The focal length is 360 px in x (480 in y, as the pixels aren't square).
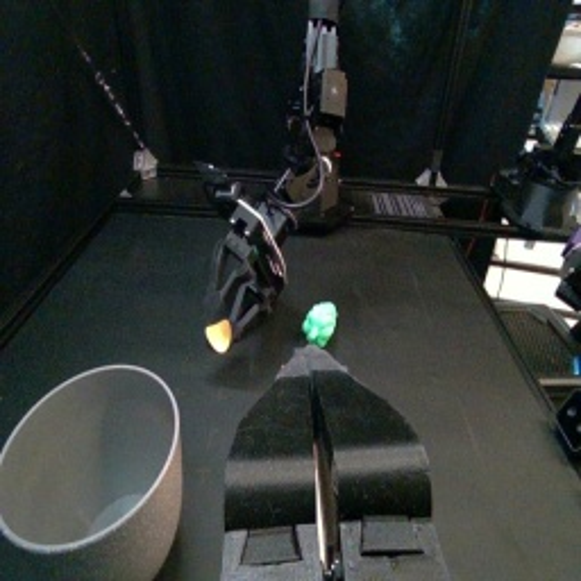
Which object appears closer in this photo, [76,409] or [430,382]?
[76,409]

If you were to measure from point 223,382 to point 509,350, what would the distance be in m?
0.384

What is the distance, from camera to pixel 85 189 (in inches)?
27.02

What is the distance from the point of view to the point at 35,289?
1.752ft

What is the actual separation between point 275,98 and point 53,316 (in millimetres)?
590

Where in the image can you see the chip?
(221, 337)

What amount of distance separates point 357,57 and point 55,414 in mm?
794

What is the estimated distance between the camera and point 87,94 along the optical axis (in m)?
0.686

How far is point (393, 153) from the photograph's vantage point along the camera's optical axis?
88.7 cm

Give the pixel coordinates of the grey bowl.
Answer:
(94, 466)

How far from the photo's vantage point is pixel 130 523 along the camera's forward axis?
0.707 ft

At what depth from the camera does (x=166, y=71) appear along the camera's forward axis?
854mm

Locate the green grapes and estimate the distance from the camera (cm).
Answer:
(323, 325), 47.4 cm

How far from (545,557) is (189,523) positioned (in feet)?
1.024

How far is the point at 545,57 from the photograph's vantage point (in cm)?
77.9

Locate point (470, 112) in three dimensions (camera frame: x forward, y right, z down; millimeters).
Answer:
(843, 432, -319)

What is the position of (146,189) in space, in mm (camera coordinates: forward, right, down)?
(839, -342, -179)

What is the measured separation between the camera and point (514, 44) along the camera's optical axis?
2.559 feet

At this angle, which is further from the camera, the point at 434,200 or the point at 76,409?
the point at 434,200

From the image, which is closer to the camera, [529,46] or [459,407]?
[459,407]
